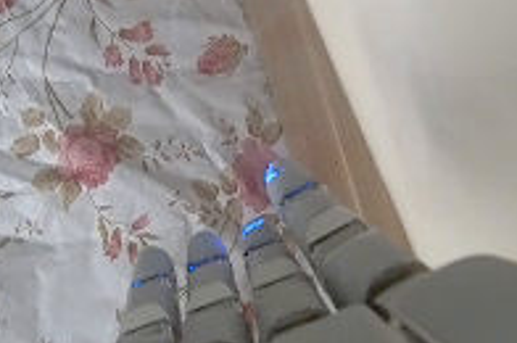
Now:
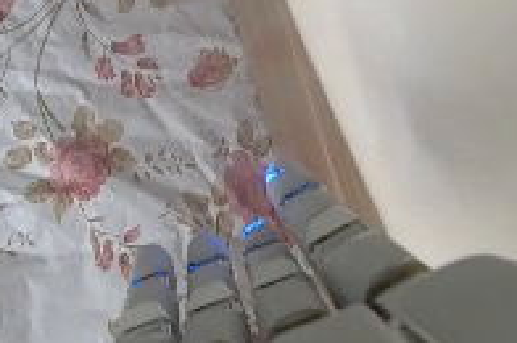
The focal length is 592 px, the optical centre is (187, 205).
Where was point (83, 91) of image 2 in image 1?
[91, 78]
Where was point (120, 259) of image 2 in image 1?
[128, 248]
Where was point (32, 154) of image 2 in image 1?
[40, 141]
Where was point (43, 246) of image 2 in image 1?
[51, 234]
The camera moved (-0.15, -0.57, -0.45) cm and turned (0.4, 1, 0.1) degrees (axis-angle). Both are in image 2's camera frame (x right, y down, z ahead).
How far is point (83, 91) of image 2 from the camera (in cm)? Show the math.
Match in image 1: (91, 78)
Lens distortion: small, but non-square pixels can throw off triangulation
Depth ~ 53.3 cm
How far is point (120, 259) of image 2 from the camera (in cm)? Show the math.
Match in image 1: (128, 248)
Lens distortion: small
Without the rotation = (128, 248) rotated by (-0.4, -1, -0.1) degrees = (118, 252)
Disparity in y = 252 - 259 = -7 px, too small to triangulate
Depth ~ 52.9 cm
